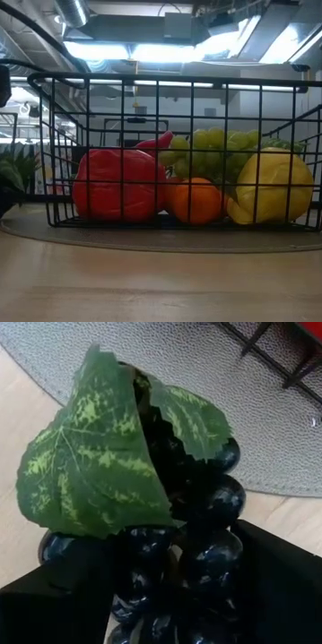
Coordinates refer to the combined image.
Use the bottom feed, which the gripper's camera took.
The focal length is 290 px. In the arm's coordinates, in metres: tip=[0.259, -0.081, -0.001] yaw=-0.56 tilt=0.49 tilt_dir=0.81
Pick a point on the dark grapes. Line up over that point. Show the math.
Dark grapes: at (201, 500)
Where the gripper would land: (171, 535)
Error right in the image ≈ 0.003 m
Error up in the image ≈ 0.012 m
Image right, in the arm's axes = (cos(yaw), sin(yaw)) = (cos(-0.56), sin(-0.56)) = (0.847, -0.531)
Image up, in the arm's axes = (-sin(yaw), cos(yaw)) = (0.531, 0.847)
Move = error right * image right + error up * image up = 0.003 * (0.847, -0.531) + 0.012 * (0.531, 0.847) = (0.009, 0.009) m
Goal = tip + move = (0.259, -0.081) + (0.009, 0.009) = (0.268, -0.072) m
Length of the move = sqrt(0.009^2 + 0.009^2) = 0.013 m
Already lined up (within 0.02 m)? 0.013 < 0.02, so yes
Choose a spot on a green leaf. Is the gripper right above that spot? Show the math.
Green leaf: at (94, 456)
Where the gripper would land: (171, 535)
Error right in the image ≈ -0.028 m
Error up in the image ≈ 0.022 m
Image right, in the arm's axes = (cos(yaw), sin(yaw)) = (cos(-0.56), sin(-0.56)) = (0.847, -0.531)
Image up, in the arm's axes = (-sin(yaw), cos(yaw)) = (0.531, 0.847)
Move = error right * image right + error up * image up = -0.028 * (0.847, -0.531) + 0.022 * (0.531, 0.847) = (-0.012, 0.034) m
Goal = tip + move = (0.259, -0.081) + (-0.012, 0.034) = (0.247, -0.047) m
Length of the move = sqrt((-0.012)^2 + 0.034^2) = 0.036 m
Lined up (within 0.02 m)? 0.036 >= 0.02, so no
